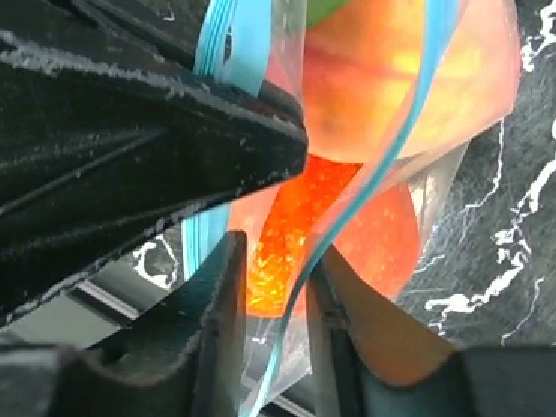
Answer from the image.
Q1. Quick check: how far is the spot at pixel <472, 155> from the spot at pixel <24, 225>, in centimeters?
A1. 21.4 cm

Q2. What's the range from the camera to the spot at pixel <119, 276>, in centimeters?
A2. 34.8 cm

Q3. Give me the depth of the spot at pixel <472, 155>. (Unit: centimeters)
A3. 26.6 cm

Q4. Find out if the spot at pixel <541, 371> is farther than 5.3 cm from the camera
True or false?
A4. false

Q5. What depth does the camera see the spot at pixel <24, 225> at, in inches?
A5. 3.9 in

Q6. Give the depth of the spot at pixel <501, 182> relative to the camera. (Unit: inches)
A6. 10.5 in

